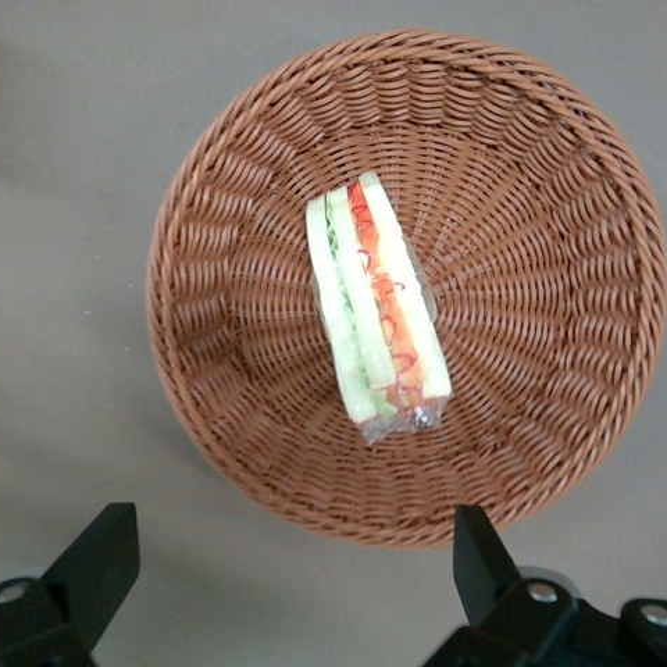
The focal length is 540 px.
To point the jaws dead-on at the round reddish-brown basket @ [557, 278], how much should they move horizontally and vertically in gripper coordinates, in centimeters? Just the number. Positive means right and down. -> [15.1, -6.1]
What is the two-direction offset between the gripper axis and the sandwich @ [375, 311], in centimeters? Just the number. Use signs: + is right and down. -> [3.0, -5.0]
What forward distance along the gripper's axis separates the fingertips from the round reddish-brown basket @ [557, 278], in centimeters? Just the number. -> 18.8
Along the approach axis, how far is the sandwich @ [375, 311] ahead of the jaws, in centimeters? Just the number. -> 10.3
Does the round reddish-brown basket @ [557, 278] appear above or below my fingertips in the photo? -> above
